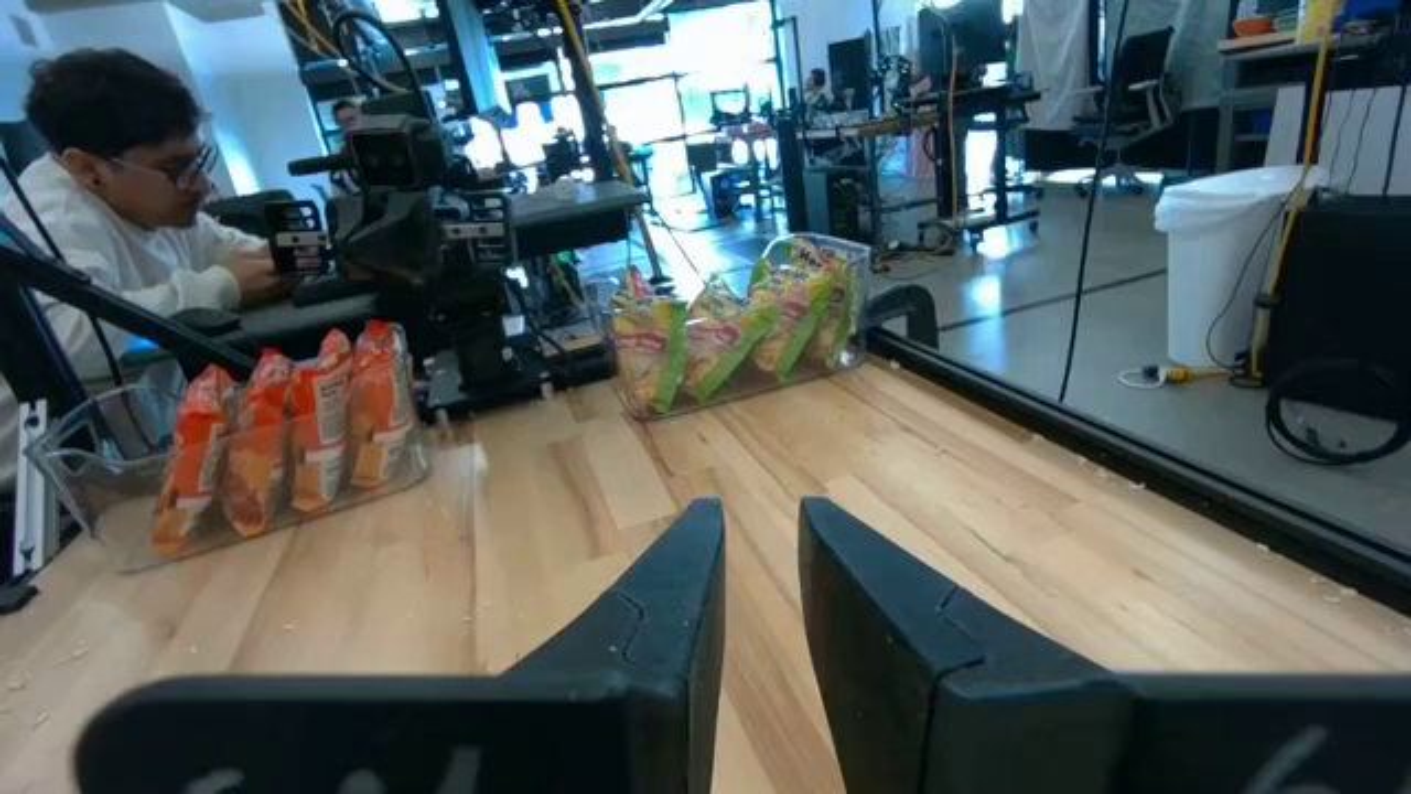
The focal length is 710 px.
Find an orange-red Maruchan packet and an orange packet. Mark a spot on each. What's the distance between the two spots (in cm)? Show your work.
Orange-red Maruchan packet: pixel (203, 415), depth ≈ 52.9 cm
Orange packet: pixel (320, 378), depth ≈ 55.3 cm
Gap across the image ≈ 8.1 cm
Depth gap = 55.3 - 52.9 = 2.4 cm
Total distance = √(gap across the image² + depth gap²) = √(8.1² + 2.4²) = 8.4 cm
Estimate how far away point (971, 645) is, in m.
0.063
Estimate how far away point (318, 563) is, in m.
0.497
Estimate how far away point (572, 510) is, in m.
0.510
